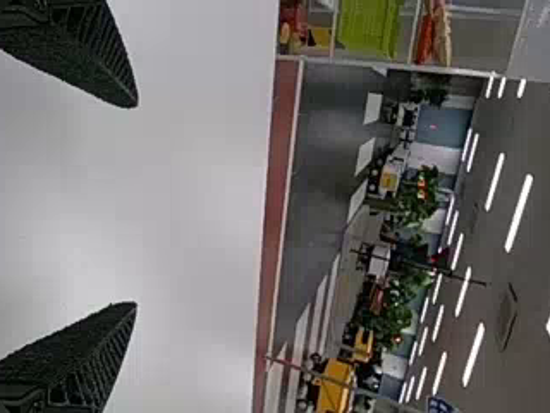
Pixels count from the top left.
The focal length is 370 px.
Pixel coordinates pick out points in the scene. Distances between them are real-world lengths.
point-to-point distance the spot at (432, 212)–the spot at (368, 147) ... 2.59 m.
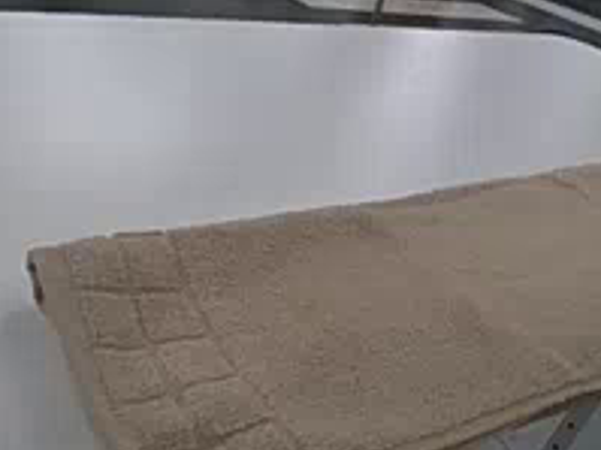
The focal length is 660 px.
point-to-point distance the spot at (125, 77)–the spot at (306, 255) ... 0.29 m.
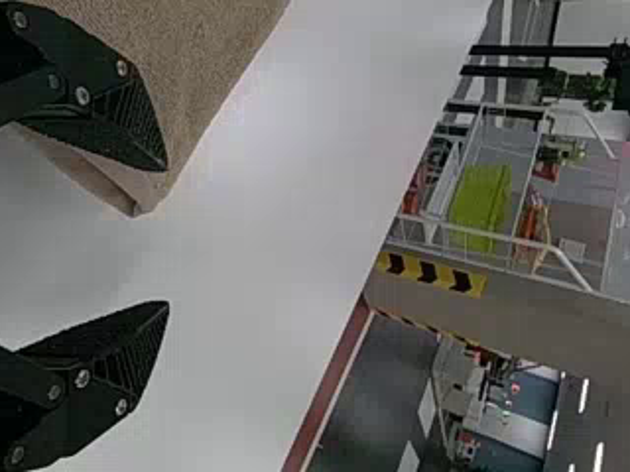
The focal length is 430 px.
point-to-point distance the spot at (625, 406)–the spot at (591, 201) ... 5.81 m.
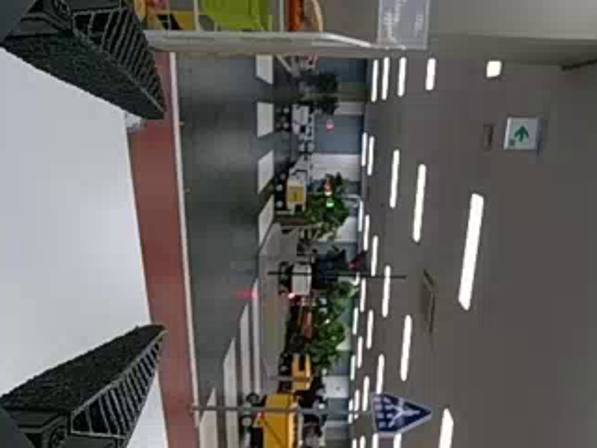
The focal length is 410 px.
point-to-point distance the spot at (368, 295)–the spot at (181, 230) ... 5.69 m.
